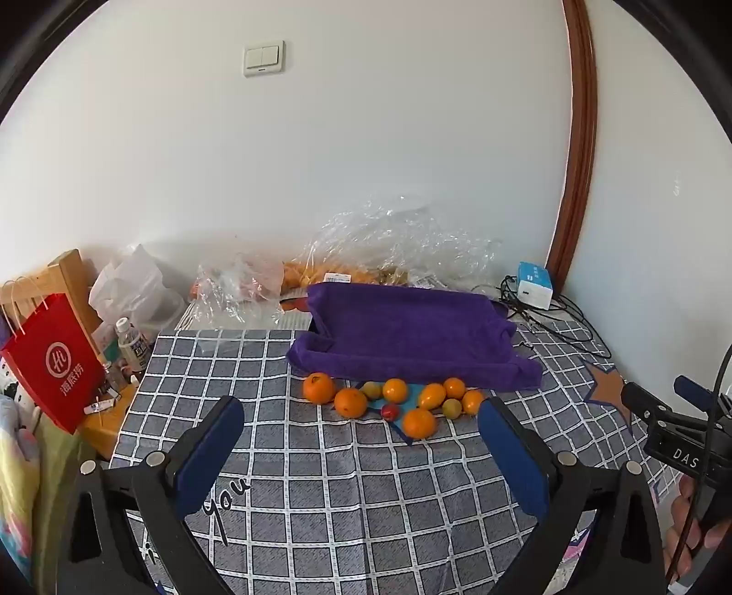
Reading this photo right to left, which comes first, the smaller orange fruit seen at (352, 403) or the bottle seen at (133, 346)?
The smaller orange fruit
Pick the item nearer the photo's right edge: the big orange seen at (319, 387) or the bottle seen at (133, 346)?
The big orange
